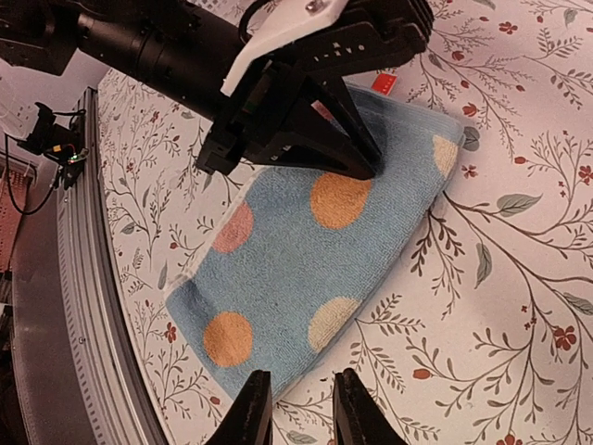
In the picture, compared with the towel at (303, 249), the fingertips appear lower.
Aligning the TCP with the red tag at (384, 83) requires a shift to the right.
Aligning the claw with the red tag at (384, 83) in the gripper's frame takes 7 cm right and 9 cm up.
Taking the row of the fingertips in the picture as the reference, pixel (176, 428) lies below it.
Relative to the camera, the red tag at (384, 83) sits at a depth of 23 cm.
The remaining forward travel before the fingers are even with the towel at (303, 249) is 12 cm.
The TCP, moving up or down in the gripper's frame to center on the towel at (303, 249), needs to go 2 cm down.
